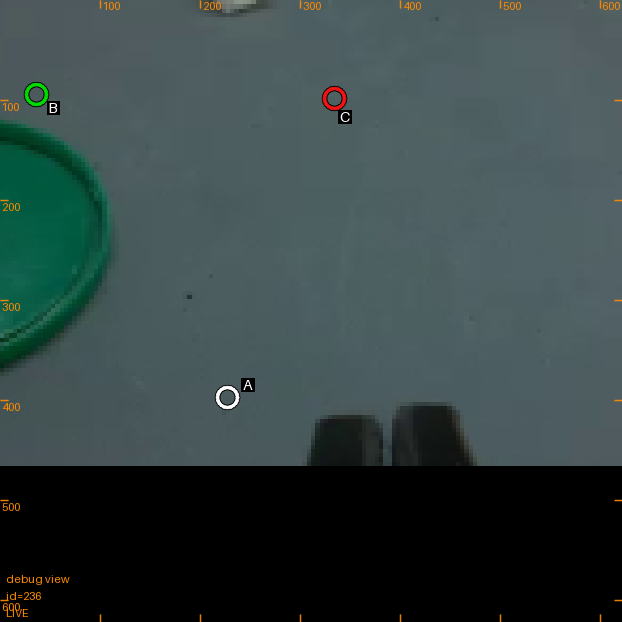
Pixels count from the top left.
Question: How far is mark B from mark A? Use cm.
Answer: approx 12.3 centimetres

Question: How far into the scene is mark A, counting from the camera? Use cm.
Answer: Roughly 27.4 centimetres.

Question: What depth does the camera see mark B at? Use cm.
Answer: About 34.3 centimetres.

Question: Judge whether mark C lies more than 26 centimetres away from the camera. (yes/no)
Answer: yes

